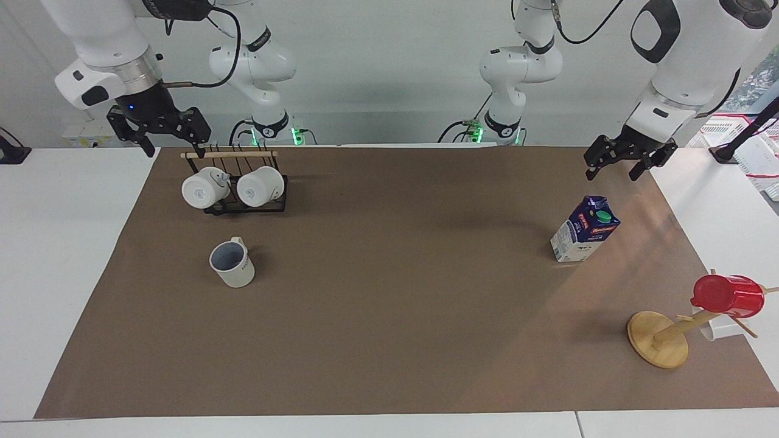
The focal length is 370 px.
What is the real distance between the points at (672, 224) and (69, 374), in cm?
157.7
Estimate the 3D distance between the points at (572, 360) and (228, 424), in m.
0.76
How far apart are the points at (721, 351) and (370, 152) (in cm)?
106.0
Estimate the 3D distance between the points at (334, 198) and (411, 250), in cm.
28.9
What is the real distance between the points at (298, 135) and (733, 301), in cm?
127.3
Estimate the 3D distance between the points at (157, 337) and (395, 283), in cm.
56.9
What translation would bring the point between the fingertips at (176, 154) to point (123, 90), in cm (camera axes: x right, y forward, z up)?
2.4, -17.5, 5.9
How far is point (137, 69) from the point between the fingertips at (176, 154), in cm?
20.6
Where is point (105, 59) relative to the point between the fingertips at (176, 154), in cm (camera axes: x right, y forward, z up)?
2.7, -21.1, 8.8
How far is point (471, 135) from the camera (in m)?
1.44
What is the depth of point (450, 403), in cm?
79.5
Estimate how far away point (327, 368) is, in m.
0.83
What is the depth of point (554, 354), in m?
0.86
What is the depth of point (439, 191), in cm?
114.0
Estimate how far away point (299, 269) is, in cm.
97.5
